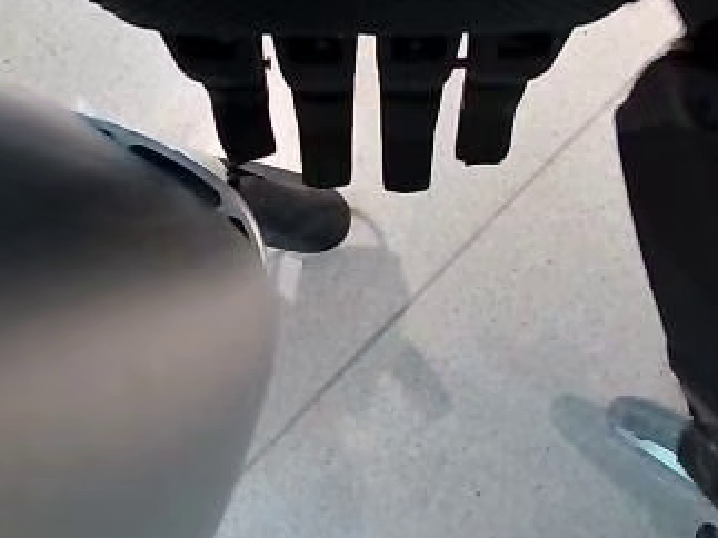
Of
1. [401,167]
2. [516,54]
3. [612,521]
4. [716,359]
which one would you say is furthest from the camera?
[612,521]

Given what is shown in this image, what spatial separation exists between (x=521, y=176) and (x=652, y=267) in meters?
0.565

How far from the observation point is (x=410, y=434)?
0.606 m

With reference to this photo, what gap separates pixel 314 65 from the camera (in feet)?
0.402

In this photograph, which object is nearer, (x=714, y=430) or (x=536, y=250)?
(x=714, y=430)

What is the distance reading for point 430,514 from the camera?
0.601 metres

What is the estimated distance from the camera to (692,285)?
2.95 inches

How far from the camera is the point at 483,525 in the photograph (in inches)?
23.71

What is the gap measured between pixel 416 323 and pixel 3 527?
0.514 meters

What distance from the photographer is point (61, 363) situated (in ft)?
0.392

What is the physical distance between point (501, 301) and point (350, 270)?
0.469ft

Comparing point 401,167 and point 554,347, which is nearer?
point 401,167

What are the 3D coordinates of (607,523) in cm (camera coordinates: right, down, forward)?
(22.6, 23.0, 60.6)

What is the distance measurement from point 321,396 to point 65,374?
49.5 cm

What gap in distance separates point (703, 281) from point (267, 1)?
55mm

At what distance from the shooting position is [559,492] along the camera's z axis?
60.7cm

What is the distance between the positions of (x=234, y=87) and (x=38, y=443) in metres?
0.072

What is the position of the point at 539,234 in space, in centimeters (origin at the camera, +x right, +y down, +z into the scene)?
(17.0, -3.3, 62.6)

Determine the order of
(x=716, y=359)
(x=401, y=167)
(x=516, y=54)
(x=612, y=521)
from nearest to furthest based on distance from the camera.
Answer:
(x=716, y=359), (x=516, y=54), (x=401, y=167), (x=612, y=521)

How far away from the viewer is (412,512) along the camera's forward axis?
60.1 centimetres

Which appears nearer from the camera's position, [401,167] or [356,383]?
[401,167]

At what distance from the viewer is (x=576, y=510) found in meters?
0.606

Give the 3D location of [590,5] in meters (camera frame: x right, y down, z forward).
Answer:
(0.023, -0.026, 0.065)
